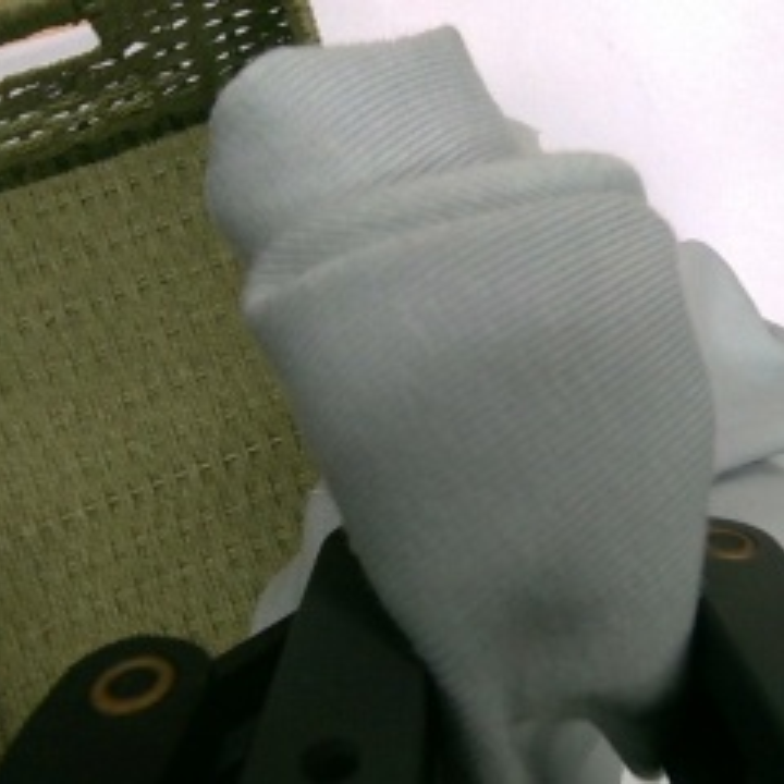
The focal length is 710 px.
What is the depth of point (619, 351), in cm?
6.2
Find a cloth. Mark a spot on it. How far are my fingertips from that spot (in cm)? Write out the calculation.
Where the fingertips would meet: pixel (498, 439), depth ~ 11.4 cm
Cloth: pixel (475, 318), depth ~ 6.0 cm
Forward = object depth - fingertip depth = 6.0 - 11.4 = -5.4 cm
Right of the fingertips ~ -0.6 cm
Down from the fingertips ~ -1.4 cm
Total distance = sqrt(forward**2 + right**2 + down**2) = sqrt((-5.4)**2 + (-0.6)**2 + (-1.4)**2) = 5.6 cm
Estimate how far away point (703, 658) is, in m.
0.068
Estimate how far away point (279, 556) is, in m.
0.368
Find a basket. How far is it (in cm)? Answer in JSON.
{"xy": [31, 475], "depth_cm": 36.0}
